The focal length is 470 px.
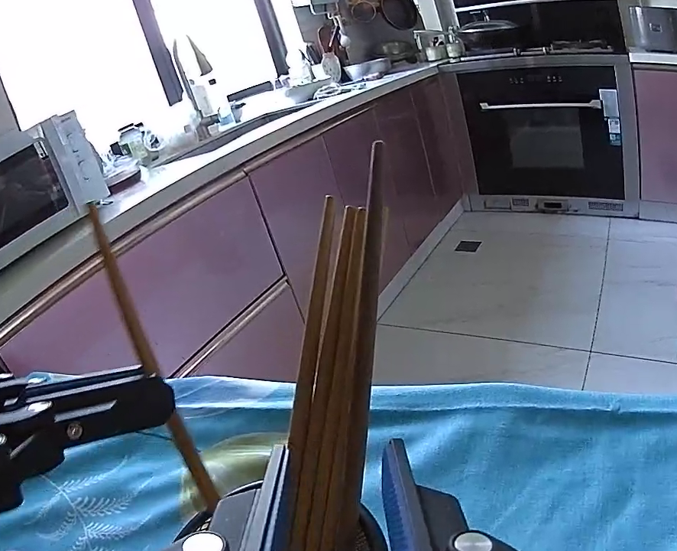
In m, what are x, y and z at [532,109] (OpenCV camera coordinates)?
(0.877, -0.787, 1.940)

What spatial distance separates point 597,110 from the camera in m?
1.760

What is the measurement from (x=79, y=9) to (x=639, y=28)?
2238mm

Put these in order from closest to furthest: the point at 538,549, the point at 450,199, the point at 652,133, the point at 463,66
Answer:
the point at 538,549
the point at 652,133
the point at 463,66
the point at 450,199

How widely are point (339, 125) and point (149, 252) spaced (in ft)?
2.625

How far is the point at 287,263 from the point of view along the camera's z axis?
1.275 meters

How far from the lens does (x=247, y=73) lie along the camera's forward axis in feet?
6.913

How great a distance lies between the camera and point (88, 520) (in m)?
0.290

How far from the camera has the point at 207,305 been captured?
1.045 m

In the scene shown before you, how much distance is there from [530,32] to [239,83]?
1.476 m

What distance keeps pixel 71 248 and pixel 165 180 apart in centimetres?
32.7

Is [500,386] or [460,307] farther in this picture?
[460,307]

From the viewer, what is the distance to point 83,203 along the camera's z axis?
922 millimetres

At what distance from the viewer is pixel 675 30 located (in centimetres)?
143.3

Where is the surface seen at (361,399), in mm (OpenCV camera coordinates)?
(8, 41, 151)

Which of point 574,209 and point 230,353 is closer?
point 230,353

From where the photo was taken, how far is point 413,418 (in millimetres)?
301

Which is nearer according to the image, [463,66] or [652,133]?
[652,133]

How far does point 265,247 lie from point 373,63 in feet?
4.345

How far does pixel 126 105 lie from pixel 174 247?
36.84 inches

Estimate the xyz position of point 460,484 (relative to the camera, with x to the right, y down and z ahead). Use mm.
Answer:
(72, 120, 247)

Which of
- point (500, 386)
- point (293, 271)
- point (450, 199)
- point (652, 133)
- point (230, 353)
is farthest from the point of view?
point (450, 199)

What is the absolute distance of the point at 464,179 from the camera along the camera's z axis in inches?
91.74
